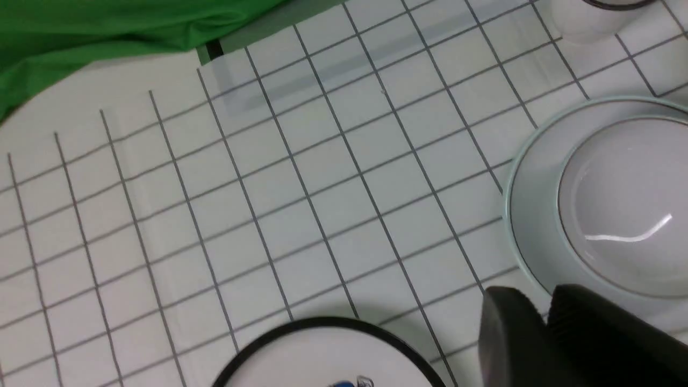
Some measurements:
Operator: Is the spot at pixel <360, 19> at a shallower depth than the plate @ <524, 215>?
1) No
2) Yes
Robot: 1) No
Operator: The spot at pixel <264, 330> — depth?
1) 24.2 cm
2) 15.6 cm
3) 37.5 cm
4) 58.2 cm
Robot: 3) 37.5 cm
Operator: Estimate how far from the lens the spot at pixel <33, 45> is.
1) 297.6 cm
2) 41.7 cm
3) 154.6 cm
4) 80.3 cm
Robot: 2) 41.7 cm
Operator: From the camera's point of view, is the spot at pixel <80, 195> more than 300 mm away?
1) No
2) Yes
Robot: 2) Yes
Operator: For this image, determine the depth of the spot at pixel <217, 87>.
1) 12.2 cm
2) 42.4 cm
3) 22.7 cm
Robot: 2) 42.4 cm
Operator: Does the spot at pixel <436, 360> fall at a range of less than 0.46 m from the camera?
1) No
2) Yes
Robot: 2) Yes
